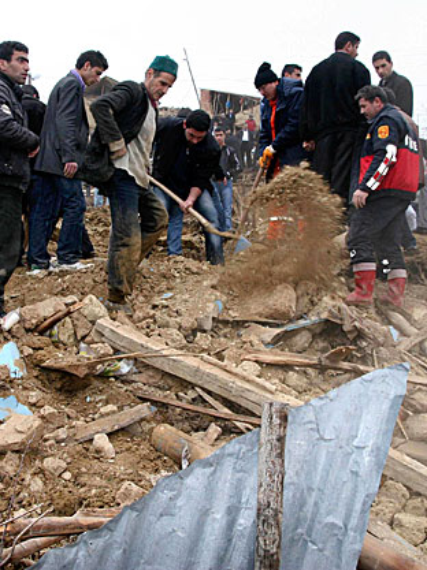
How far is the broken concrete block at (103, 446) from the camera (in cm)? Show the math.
Edge pixels: (103, 433), (103, 457)
True span ≈ 14.2 cm
Span in the image = 457 - 433 = 24 px
Focal length ≈ 520 px
Depth = focal length * true span / span in the image = 520 * 14.2 / 24 = 307.7 cm
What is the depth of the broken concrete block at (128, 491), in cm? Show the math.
Edge pixels: (134, 482), (119, 505)
True span ≈ 13.7 cm
Span in the image = sqrt((134 - 119)^2 + (505 - 482)^2) = 27 px
Depth = focal length * true span / span in the image = 520 * 13.7 / 27 = 263.9 cm
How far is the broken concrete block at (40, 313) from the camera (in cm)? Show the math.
Edge pixels: (20, 323), (66, 305)
True span ≈ 39.2 cm
Span in the image = sqrt((66 - 20)^2 + (323 - 305)^2) = 49 px
Depth = focal length * true span / span in the image = 520 * 39.2 / 49 = 416.0 cm
